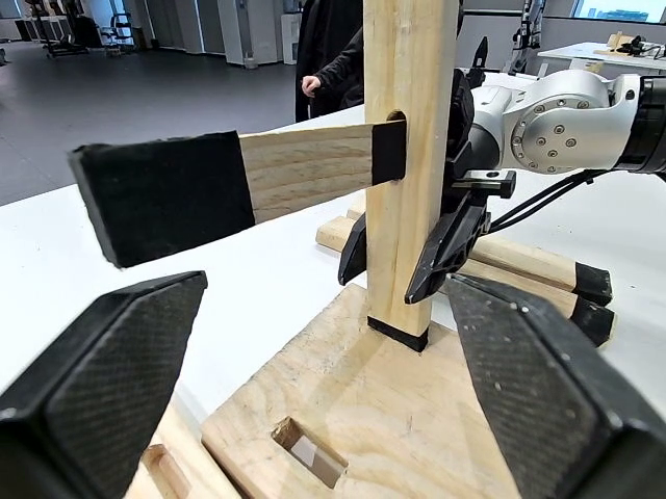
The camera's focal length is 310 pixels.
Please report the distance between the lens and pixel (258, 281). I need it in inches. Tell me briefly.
Approximately 11 in.
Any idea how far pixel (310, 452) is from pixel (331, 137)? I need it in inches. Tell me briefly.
Somewhere around 6 in.
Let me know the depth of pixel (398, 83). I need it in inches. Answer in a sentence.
It's 6 in away.
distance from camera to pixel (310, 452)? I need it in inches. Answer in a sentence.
It's roughly 6 in from the lens.
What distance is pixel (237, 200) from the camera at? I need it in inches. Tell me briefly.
4 in, roughly.
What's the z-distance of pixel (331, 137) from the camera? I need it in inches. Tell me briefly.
Somewhere near 5 in.
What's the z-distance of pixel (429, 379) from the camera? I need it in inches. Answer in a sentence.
Pixel (429, 379) sits about 7 in away.
